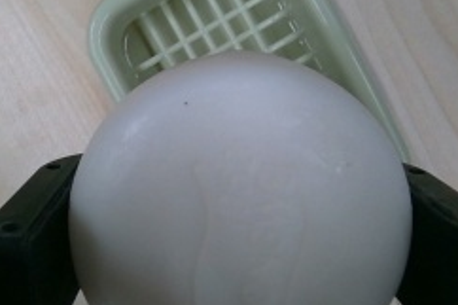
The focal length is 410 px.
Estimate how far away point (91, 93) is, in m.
0.184
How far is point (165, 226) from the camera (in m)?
0.070
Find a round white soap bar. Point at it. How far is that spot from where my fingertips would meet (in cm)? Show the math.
Where the fingertips would meet: at (219, 173), depth ≈ 11.2 cm
Round white soap bar: at (241, 197), depth ≈ 6.8 cm
Forward = object depth − fingertip depth = 6.8 − 11.2 = -4.4 cm
Right of the fingertips ≈ 0.0 cm
Down from the fingertips ≈ 0.1 cm
Total distance = √(forward² + right² + down²) = √((-4.4)² + 0.0² + 0.1²) = 4.4 cm
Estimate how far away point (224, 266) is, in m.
0.069
